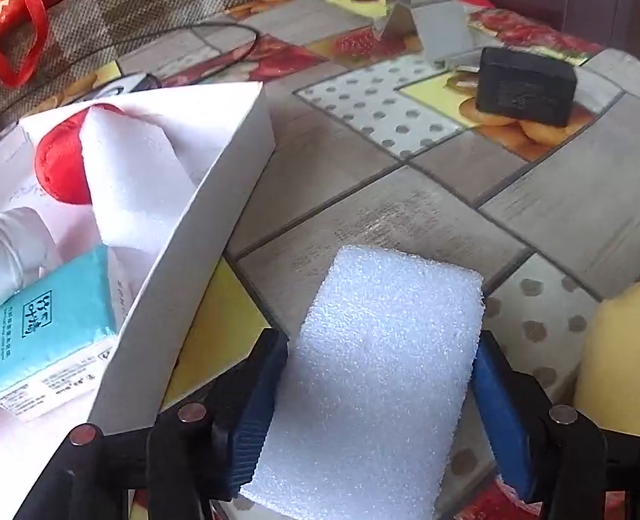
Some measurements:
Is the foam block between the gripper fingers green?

No, it's white.

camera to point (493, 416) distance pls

8.6cm.

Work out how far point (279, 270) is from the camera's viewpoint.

16.6cm.

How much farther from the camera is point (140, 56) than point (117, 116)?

23.7cm.

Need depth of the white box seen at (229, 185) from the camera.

16.8cm.

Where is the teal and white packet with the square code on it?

In the white box on the left.

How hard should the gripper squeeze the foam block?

Gently, since foam dents easily.

